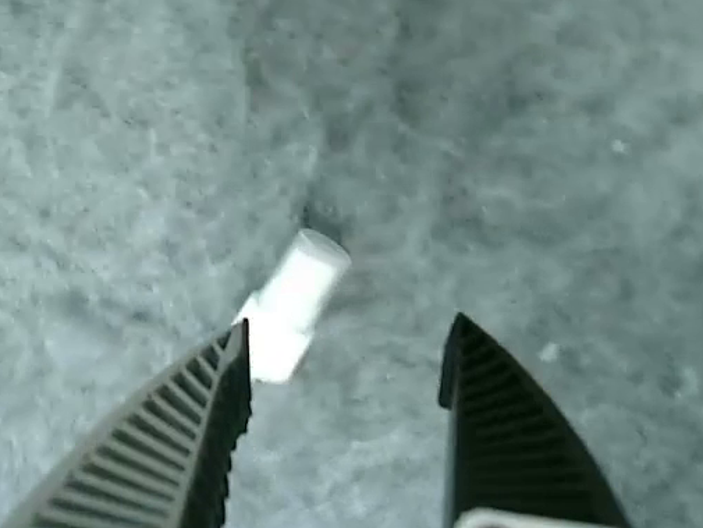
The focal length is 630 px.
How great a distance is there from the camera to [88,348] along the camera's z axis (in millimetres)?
200

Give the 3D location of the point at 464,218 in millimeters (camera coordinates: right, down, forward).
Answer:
(32, -13, 181)

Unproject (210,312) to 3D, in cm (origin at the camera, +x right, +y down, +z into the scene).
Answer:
(-4.4, 1.5, 19.3)

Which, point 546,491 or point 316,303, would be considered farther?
point 316,303

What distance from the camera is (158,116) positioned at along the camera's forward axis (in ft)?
0.594

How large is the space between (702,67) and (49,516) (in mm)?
178

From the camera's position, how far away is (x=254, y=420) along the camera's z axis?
7.89 inches

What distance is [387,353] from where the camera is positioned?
0.191 m

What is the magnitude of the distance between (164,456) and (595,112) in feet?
0.461

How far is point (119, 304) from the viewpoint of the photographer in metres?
0.195

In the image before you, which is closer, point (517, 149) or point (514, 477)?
point (514, 477)

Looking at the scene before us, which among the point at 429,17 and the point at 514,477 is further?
the point at 429,17

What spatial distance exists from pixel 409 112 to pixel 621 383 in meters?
0.100

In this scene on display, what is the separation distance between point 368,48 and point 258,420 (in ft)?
0.386

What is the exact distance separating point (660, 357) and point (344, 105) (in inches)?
4.54

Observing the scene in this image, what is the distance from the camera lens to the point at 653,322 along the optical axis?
0.601 feet

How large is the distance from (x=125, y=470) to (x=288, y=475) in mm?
121

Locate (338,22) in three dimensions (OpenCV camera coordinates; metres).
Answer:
(-0.003, -0.065, 0.172)

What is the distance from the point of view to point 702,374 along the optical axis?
185mm

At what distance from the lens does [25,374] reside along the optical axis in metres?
0.204

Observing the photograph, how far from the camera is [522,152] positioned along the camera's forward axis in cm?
17.6
